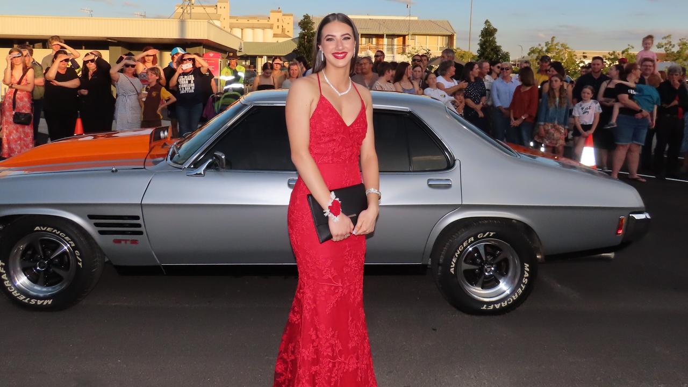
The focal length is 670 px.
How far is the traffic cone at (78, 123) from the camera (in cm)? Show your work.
Opposite edges: (79, 114), (79, 135)
True span ≈ 31.2 cm
Span in the image = 135 - 114 = 21 px
Distance = focal length × true span / span in the image = 670 × 31.2 / 21 = 995.4 cm
